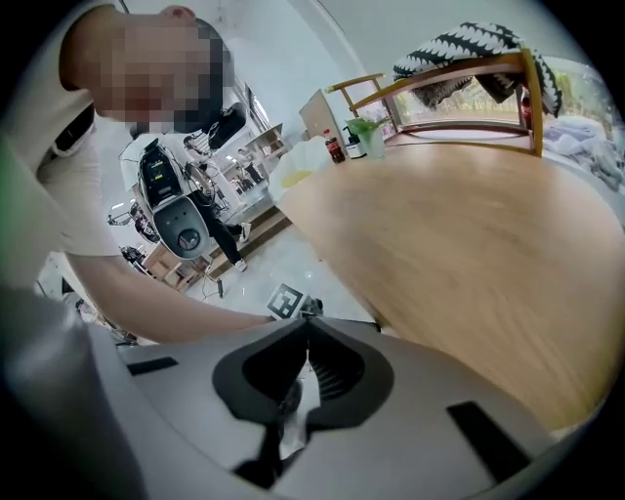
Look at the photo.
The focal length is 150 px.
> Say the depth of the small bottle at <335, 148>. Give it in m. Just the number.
0.586
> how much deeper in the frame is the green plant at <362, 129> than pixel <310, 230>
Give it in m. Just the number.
0.089
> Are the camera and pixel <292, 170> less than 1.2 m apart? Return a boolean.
False
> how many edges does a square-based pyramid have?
eight edges
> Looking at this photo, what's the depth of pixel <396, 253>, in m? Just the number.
0.154
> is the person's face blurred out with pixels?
yes, it's pixelated
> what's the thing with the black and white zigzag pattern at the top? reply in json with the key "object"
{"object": "a piece of patterned fabric"}
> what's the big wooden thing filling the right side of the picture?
a wooden table
